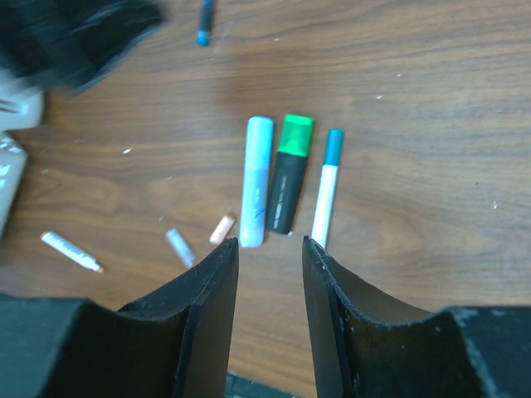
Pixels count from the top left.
[request] If this image were shown on a transparent display and viewed from its back, is the grey cap located at [179, 245] to the right or left of the thin white pen located at [323, 208]?
[reply] Right
[request] If the arm is centered on the teal cap located at [332, 146] and needs to be centered on the loose pink cap located at [221, 228], does it move left or right in the camera view?
[reply] Left
[request] Compared with the teal cap located at [332, 146], does the loose pink cap located at [221, 228] have more room between it and the photo's top edge?
[reply] Yes
[request] With x increasing to the right across the image, is the x-coordinate of the grey cap located at [179, 245] less than that of the thin white pen located at [323, 208]?
[reply] Yes
